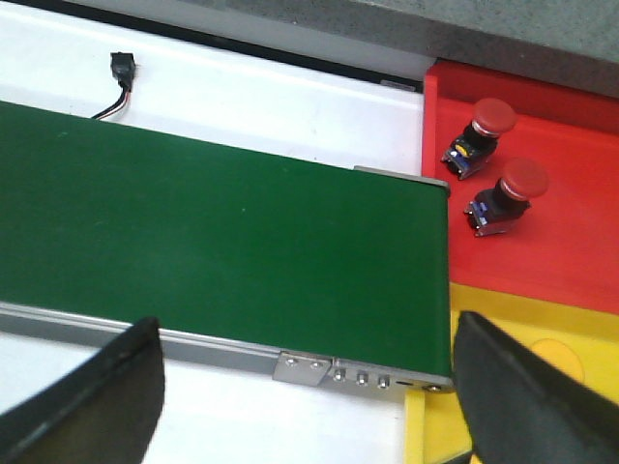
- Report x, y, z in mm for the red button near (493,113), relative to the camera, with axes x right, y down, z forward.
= [160, -92, 410]
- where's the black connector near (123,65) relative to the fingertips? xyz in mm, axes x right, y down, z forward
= [-179, -181, 345]
